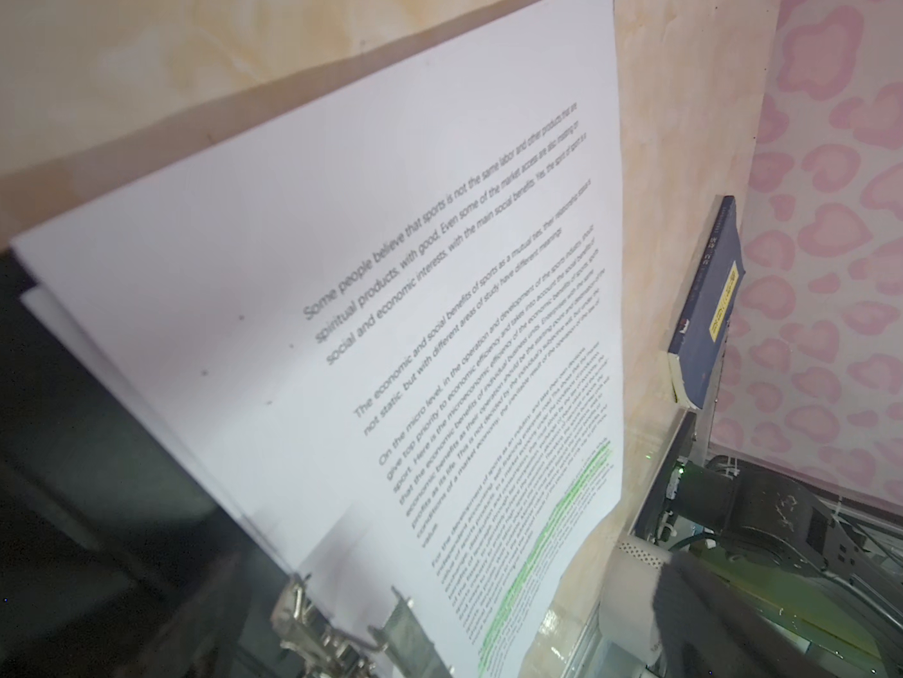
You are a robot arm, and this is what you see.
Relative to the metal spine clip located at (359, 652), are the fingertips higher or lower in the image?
higher
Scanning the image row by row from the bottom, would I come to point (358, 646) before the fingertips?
yes
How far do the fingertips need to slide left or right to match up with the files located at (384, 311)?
left 0.018 m
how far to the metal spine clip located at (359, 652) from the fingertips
about 0.075 m
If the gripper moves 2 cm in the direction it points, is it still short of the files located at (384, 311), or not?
yes
